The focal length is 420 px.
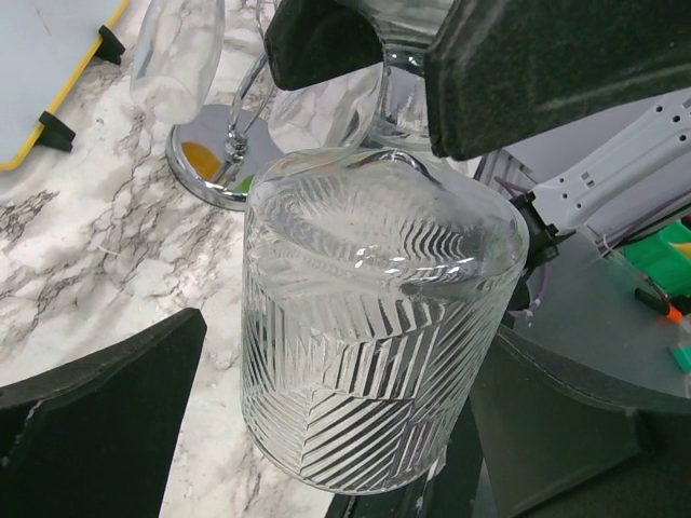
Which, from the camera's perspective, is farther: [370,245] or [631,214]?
[631,214]

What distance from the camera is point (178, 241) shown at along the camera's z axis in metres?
0.432

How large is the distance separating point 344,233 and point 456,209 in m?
0.024

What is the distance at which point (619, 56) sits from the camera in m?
0.060

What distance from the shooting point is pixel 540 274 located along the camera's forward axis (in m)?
0.693

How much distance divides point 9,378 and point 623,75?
0.409m

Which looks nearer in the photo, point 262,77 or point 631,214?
point 262,77

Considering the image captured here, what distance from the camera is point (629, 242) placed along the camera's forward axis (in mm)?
816

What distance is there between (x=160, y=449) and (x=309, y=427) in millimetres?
45

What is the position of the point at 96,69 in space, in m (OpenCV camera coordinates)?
(-0.291, -0.224, 0.482)

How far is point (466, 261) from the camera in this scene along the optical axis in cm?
8.1

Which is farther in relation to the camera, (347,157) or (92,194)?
(92,194)

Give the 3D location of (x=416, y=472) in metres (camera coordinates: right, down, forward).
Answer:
(0.018, 0.057, 0.115)

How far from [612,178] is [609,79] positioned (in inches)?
17.75

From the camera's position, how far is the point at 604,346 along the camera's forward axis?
68.1 cm

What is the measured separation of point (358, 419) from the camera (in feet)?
0.326

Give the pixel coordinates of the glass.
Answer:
[378,280]

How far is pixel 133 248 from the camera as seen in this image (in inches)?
16.00
